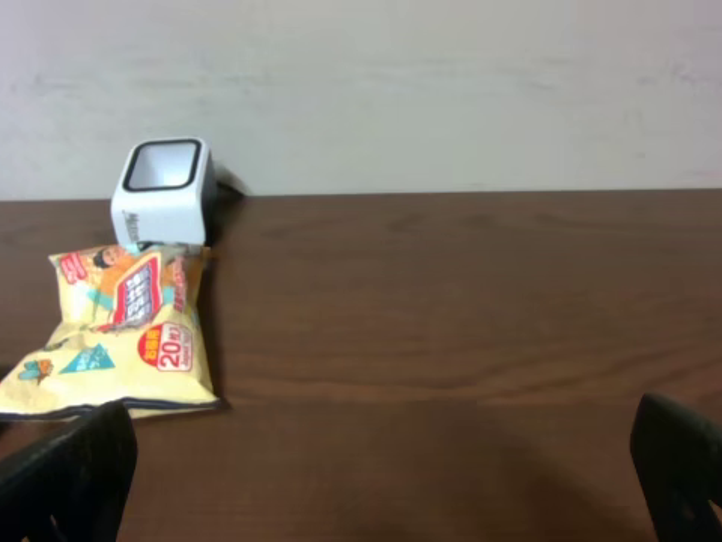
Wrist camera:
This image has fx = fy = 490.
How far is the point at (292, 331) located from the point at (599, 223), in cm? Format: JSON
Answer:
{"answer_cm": 34.8}
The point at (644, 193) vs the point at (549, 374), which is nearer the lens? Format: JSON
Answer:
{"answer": "point at (549, 374)"}
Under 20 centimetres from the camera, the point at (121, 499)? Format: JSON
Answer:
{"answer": true}
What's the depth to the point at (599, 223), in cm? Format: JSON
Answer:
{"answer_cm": 51.3}
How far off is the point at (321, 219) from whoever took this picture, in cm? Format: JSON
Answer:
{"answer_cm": 56.0}
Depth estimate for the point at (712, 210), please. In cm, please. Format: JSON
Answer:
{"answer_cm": 52.9}
